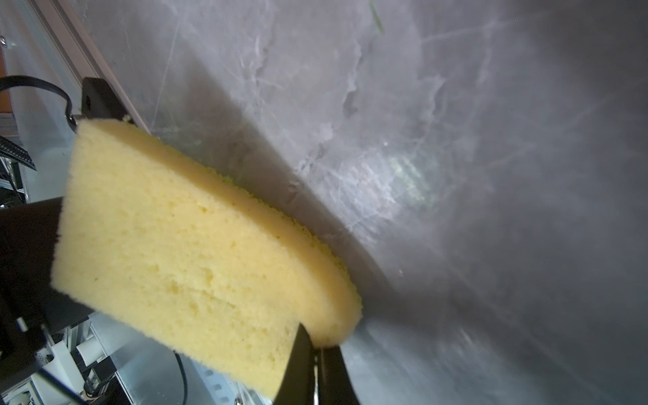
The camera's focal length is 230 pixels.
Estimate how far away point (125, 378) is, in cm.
39.5
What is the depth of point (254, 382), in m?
0.10
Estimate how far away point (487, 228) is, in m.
0.06
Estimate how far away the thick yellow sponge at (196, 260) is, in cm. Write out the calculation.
Physical size: about 12.5 cm
Edges: (66, 192), (346, 338)
Size in pixels = sqrt((346 - 66)^2 + (338 - 192)^2) = 316 px
Distance from the camera = focal length * physical size / size in pixels = 230 * 12.5 / 316 = 9.1 cm
